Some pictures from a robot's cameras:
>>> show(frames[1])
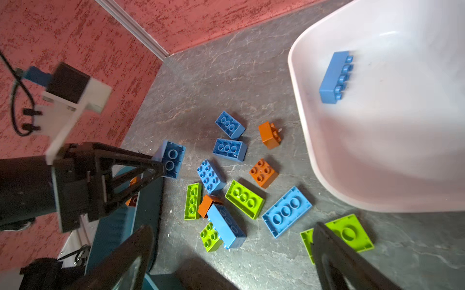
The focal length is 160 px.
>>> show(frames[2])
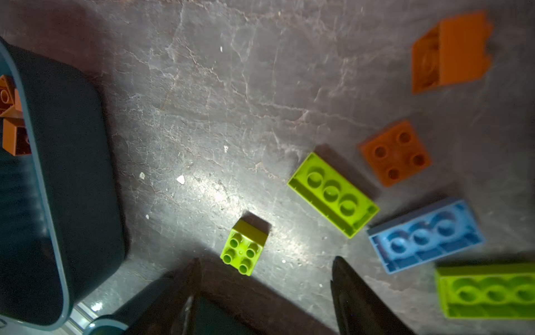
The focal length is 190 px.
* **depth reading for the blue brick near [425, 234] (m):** 0.137
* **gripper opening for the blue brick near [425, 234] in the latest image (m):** 0.036
